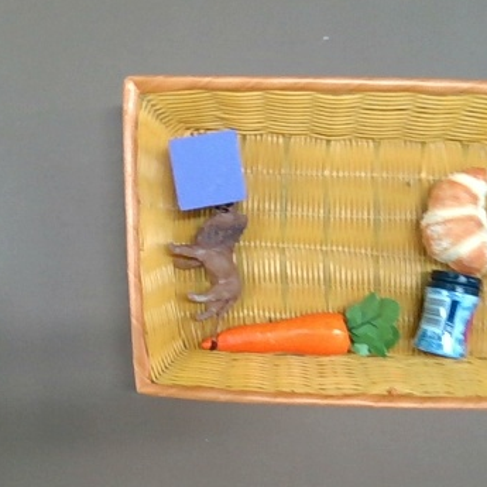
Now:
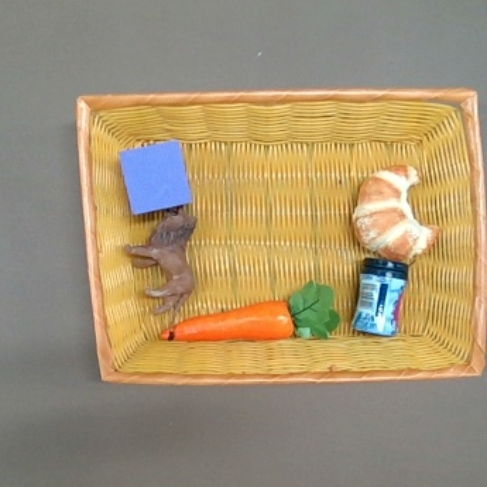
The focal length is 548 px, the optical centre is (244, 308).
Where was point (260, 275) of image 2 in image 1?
[314, 283]
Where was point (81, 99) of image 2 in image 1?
[129, 80]
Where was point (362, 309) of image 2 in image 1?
[426, 327]
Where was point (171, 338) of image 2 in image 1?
[213, 347]
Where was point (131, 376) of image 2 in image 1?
[169, 388]
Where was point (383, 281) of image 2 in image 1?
[453, 297]
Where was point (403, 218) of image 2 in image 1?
[480, 227]
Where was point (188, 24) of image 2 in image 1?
[248, 2]
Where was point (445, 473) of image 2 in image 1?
out of view
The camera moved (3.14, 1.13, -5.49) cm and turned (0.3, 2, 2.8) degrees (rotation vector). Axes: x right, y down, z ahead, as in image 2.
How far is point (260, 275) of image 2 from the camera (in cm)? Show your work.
In image 1: (314, 283)
Lens distortion: small
Corrected for the turn = (314, 283) rotated by (-0.3, -2, -2.8) degrees = (293, 283)
Disparity in x = 293 − 260 = 33 px
Pixels from centre = 293 − 244 = 49 px
Depth = (focal length × move right − pixels from centre × move ahead) / disparity = (548 × 3.14 − 49 × (-5.49)) / 33 = (1720.72 − (-269.01)) / 33 = 1989.73 / 33 = 60.3 cm
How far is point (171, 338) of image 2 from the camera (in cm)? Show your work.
In image 1: (213, 347)
Lens distortion: small
Corrected for the turn = (213, 347) rotated by (-0.3, -2, -2.8) degrees = (196, 352)
Disparity in x = 196 − 171 = 25 px
Pixels from centre = 196 − 244 = -48 px
Depth = (focal length × move right − pixels from centre × move ahead) / disparity = (548 × 3.14 − (-48) × (-5.49)) / 25 = (1720.72 − 263.52) / 25 = 1457.2 / 25 = 58.3 cm
